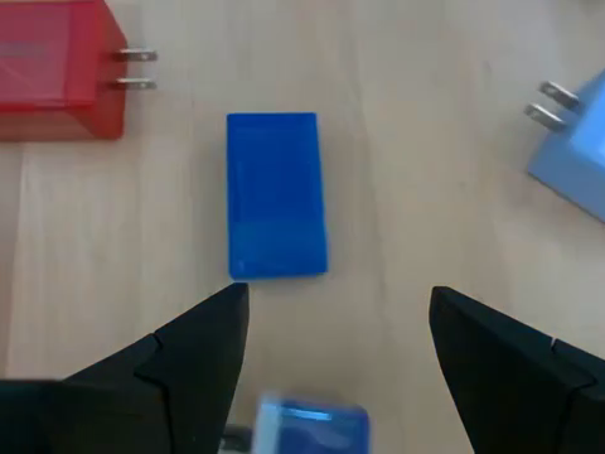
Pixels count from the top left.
Going straight from the red plug adapter at (25, 86) to the surface at (192, 19) covers eight centimetres.
Of the red plug adapter at (25, 86) and the surface at (470, 140), the one nearer the lens is the red plug adapter at (25, 86).
The distance from the camera to the flat blue block at (276, 193) comes out to fifteen centimetres.
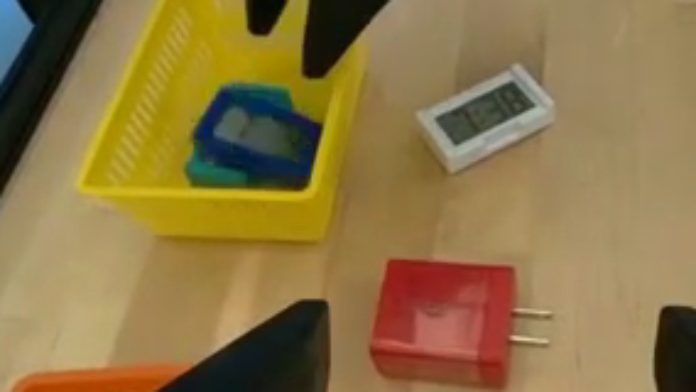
Going straight from the red plug block at (447, 319) to the surface at (11, 104) covers twenty-nine centimetres.
Of the surface at (564, 23) and the red plug block at (447, 319), the one nearer the lens is the red plug block at (447, 319).
The distance from the camera to the surface at (261, 131) comes out to forty centimetres.
